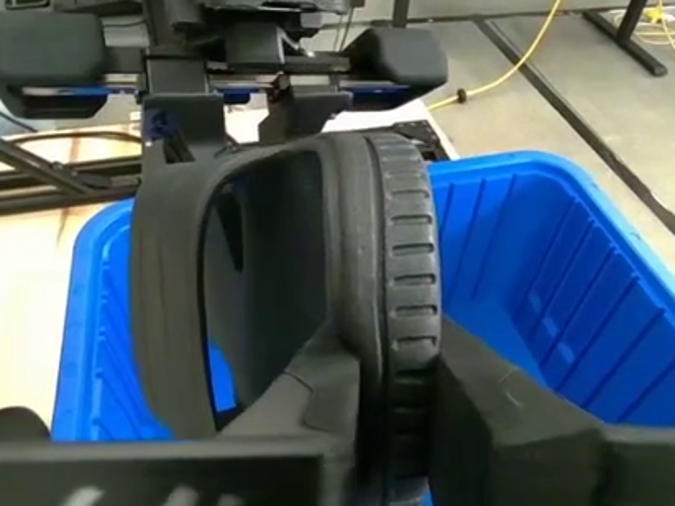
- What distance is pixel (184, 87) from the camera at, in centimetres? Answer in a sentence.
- From the viewpoint of this photo, pixel (184, 87) is 21.3 centimetres away.
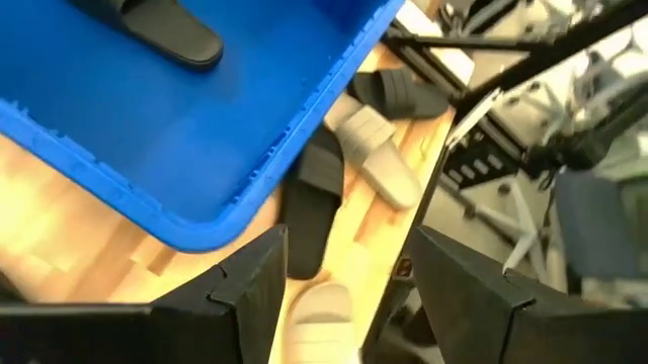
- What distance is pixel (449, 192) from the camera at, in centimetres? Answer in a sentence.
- From the viewpoint of this photo, pixel (449, 192) is 184.6 centimetres away.
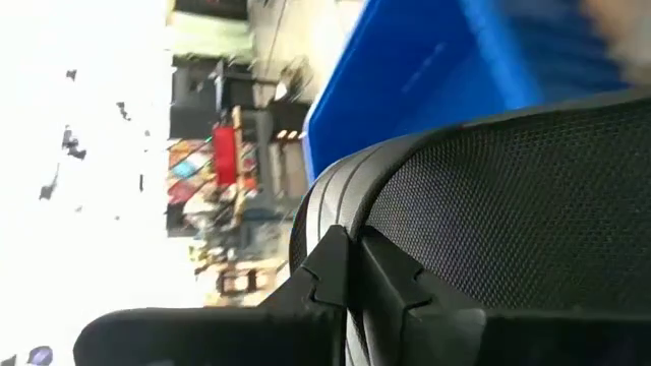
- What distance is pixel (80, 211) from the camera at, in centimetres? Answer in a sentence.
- From the viewpoint of this photo, pixel (80, 211) is 383.1 centimetres away.
